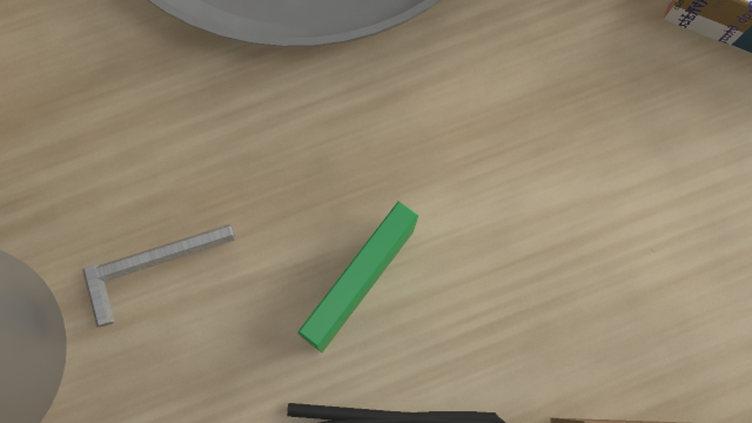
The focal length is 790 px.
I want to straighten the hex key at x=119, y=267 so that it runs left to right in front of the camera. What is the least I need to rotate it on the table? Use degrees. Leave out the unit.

18

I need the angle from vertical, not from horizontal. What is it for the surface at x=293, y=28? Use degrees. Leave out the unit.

65

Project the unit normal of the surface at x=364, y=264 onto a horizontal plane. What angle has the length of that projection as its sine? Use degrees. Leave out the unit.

0

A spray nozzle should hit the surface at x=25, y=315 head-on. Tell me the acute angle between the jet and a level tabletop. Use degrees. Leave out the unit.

1

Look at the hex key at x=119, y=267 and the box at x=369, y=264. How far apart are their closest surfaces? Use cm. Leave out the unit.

4.9

